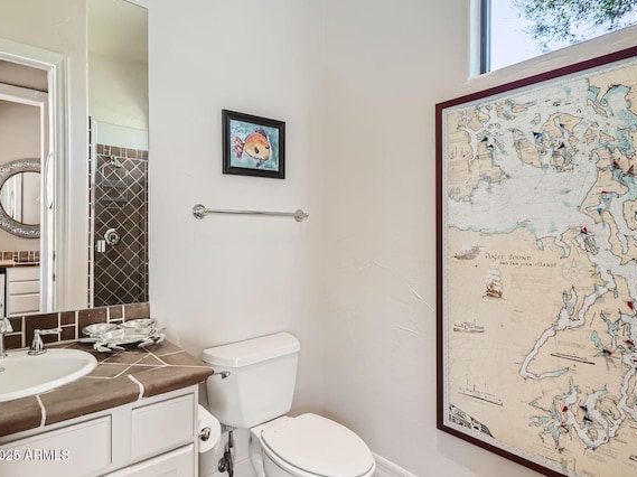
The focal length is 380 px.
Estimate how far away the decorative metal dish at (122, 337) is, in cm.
134.7
